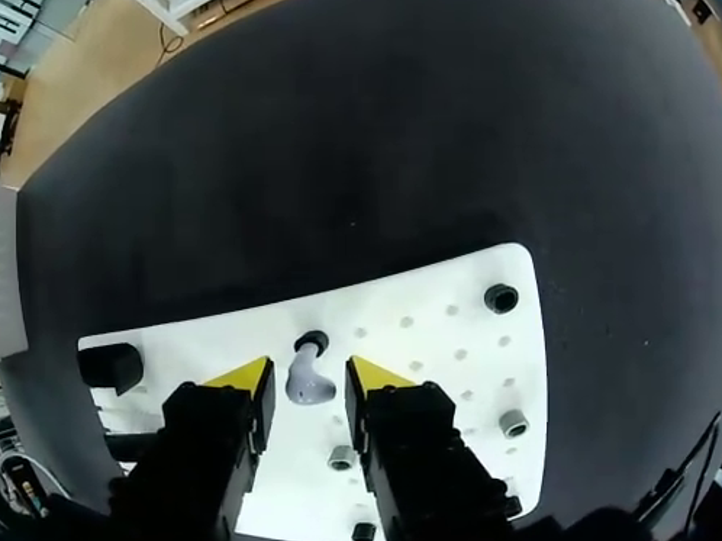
The distance from the camera to the spot at pixel (461, 245) is 12.8 centimetres.
The dark peg near (312, 343) is more remote from the camera than the small pale earbud near (305, 383) by 2.1 centimetres.
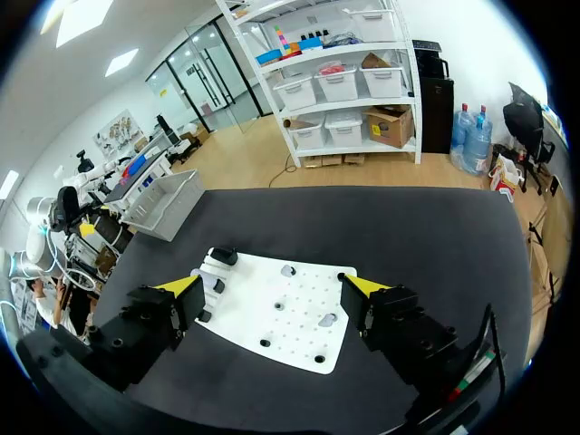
The distance from the camera to the white board near (299, 340) is 21.5 centimetres.
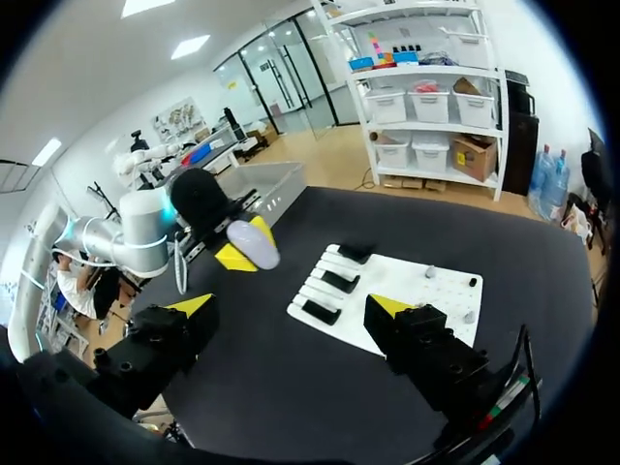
The distance from the camera to the board near (388, 291) is 28.2 centimetres.
